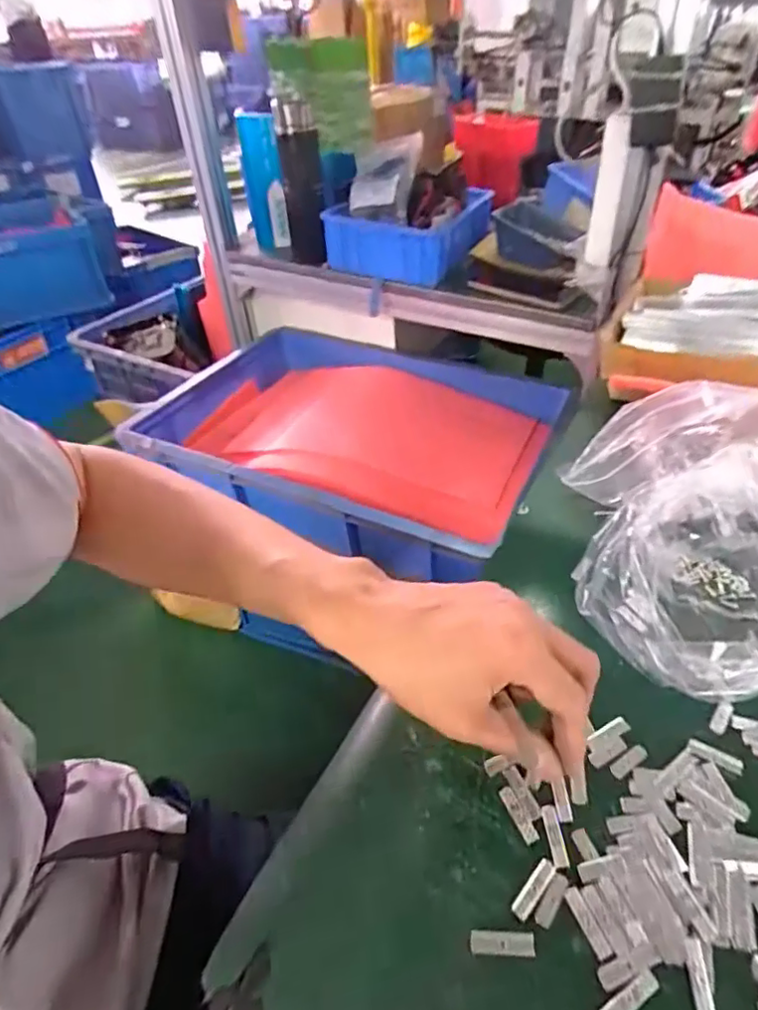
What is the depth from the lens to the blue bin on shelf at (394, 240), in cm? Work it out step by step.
Opposite edges: (326, 253), (488, 230)
Actual span across the line of sight: about 28.7 cm
Apparent span = sqrt((488 - 326)^2 + (253 - 230)^2) = 164 px
Focal length: about 570 px
Depth = focal length * actual span / apparent span = 570 * 28.7 / 164 = 99.8 cm
